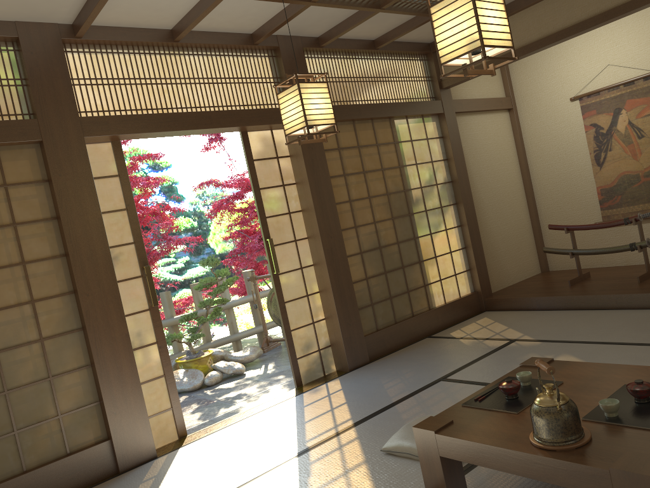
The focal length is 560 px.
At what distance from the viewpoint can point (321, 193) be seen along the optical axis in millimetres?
4976

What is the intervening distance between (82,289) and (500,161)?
5044mm

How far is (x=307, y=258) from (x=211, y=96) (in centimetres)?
161

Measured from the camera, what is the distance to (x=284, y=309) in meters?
4.84

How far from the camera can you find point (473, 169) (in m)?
6.49

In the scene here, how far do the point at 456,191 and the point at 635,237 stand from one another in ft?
6.75

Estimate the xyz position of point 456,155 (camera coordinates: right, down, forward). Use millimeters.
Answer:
(1451, -968, 6200)

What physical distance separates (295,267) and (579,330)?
2449 millimetres

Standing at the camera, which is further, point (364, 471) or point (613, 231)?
point (613, 231)

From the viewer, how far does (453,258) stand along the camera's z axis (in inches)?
241

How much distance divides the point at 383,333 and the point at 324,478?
2.44 m

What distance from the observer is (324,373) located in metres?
5.03

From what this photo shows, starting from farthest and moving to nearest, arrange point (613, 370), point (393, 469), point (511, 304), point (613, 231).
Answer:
point (613, 231), point (511, 304), point (393, 469), point (613, 370)

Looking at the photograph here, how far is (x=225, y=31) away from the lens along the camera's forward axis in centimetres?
452

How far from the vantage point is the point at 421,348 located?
520 centimetres

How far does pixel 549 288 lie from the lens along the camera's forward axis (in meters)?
6.01

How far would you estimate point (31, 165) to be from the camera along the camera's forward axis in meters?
3.64

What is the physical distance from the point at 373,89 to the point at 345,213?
1360mm

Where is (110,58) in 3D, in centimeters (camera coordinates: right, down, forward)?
(-154, -133, 403)

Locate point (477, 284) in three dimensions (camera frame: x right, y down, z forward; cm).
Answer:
(169, 45, 624)

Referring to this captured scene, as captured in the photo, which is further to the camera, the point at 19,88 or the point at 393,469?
the point at 19,88

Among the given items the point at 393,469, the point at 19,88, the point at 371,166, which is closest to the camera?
the point at 393,469

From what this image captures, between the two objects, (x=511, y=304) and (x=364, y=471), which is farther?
(x=511, y=304)
